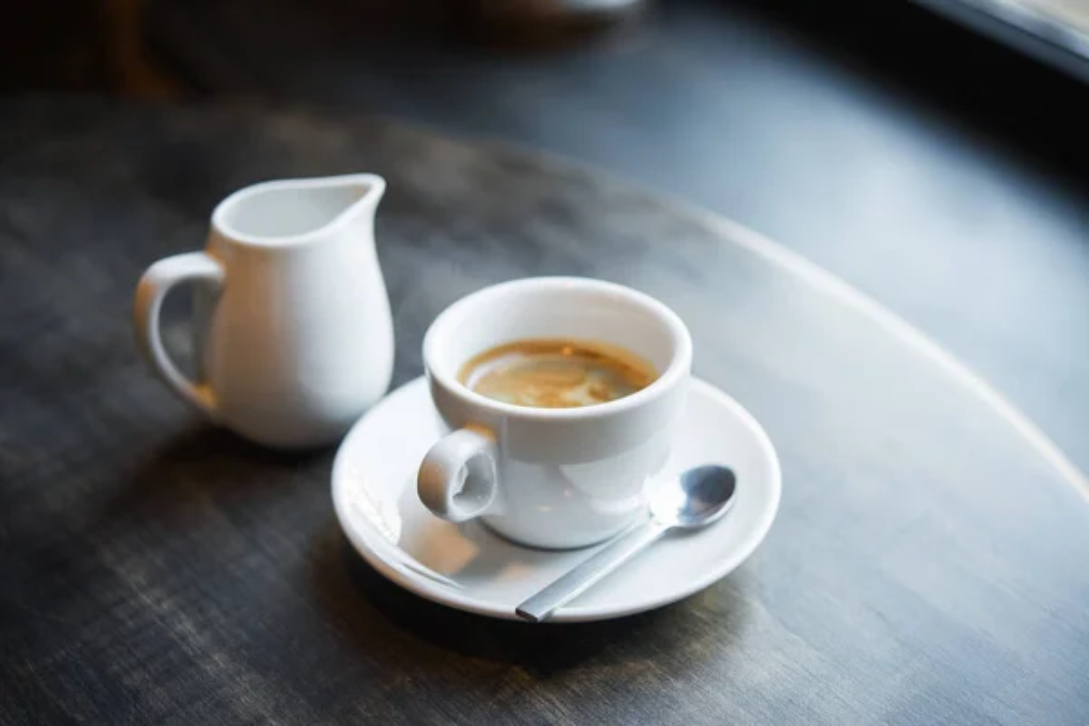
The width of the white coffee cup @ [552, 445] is 8.0 cm.
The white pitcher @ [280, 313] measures 8.7 cm across.
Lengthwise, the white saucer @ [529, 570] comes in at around 13.2 cm.
